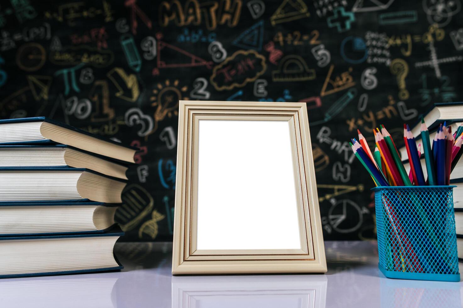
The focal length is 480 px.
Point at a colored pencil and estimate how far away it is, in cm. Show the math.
Position in the image: (427, 154)
Endpoints: (421, 117), (432, 184)
Span in pixels = √((432 - 421)² + (184 - 117)²) = 68 px
Physical span ≈ 7.9 cm
Depth = focal length · physical span / span in pixels = 480 · 7.9 / 68 = 55.8 cm
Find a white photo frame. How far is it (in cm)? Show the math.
Position in the image: (245, 190)
Endpoints: (234, 101), (255, 272)
Span in pixels = √((255 - 234)² + (272 - 101)²) = 172 px
Physical span ≈ 22.0 cm
Depth = focal length · physical span / span in pixels = 480 · 22.0 / 172 = 61.4 cm
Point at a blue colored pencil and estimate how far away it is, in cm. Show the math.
Position in the image: (415, 158)
Endpoints: (407, 125), (422, 185)
Span in pixels = √((422 - 407)² + (185 - 125)²) = 62 px
Physical span ≈ 7.3 cm
Depth = focal length · physical span / span in pixels = 480 · 7.3 / 62 = 56.5 cm
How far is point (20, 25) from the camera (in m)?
0.93
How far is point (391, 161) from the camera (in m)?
0.57
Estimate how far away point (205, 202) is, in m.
0.60
